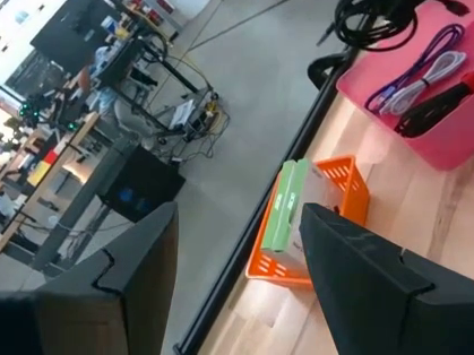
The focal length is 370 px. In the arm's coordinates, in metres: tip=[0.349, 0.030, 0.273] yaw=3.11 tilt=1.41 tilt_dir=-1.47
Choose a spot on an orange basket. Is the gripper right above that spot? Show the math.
Orange basket: at (264, 269)
Spot straight below the gripper: below the image
Gap right in the image ≈ -0.134 m
Gap up in the image ≈ 0.221 m
Image right, in the arm's axes = (cos(yaw), sin(yaw)) = (cos(3.11), sin(3.11)) = (-1.000, 0.032)
Image up, in the arm's axes = (-sin(yaw), cos(yaw)) = (-0.032, -1.000)
Move = gap right * image right + gap up * image up = -0.134 * (-1.000, 0.032) + 0.221 * (-0.032, -1.000) = (0.127, -0.225) m
New position = tip + move = (0.349, 0.030) + (0.127, -0.225) = (0.476, -0.195) m
Distance to move = sqrt(0.127^2 + (-0.225)^2) = 0.258 m
Lined up (within 0.02 m)? 0.258 >= 0.02, so no
